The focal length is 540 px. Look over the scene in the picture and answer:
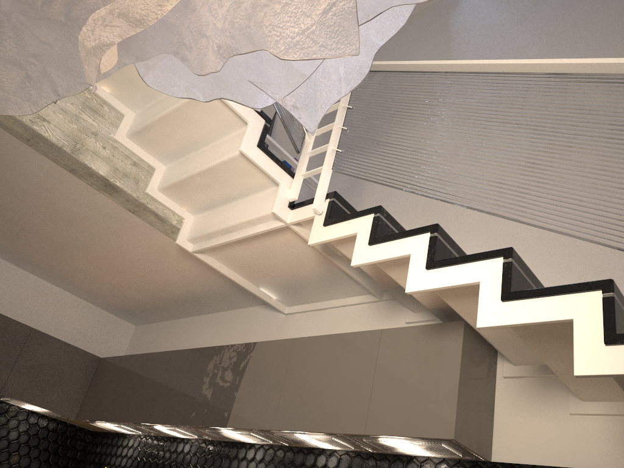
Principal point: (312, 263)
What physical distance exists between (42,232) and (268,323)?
1706mm

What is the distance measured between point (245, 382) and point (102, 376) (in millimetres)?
1786

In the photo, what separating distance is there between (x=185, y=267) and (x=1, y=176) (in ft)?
4.06

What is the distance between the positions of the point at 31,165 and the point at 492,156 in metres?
2.46

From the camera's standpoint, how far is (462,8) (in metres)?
4.31

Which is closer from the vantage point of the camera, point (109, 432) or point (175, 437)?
point (175, 437)

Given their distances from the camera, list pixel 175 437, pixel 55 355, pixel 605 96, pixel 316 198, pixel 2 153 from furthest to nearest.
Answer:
pixel 55 355 > pixel 175 437 > pixel 2 153 > pixel 316 198 > pixel 605 96

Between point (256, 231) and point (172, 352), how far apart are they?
143 centimetres

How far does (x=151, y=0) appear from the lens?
0.54 metres

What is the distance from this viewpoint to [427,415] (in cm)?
230

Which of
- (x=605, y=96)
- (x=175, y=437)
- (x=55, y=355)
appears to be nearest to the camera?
(x=605, y=96)

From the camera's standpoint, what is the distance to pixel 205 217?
3231mm

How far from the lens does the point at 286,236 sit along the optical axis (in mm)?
2960

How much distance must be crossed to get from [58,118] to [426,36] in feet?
9.87

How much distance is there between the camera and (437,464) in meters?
2.53

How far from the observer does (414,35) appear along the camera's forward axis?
15.0ft

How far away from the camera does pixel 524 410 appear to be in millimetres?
2411

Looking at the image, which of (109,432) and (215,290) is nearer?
(215,290)

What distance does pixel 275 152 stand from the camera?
16.2ft

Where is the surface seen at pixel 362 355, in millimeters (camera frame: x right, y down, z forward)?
(254, 459, 2697)

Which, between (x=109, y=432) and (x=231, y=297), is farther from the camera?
(x=109, y=432)

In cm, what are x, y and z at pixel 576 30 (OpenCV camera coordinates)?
(165, -145, 337)

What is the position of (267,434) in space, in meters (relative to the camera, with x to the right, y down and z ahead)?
(-0.24, 0.93, 2.96)
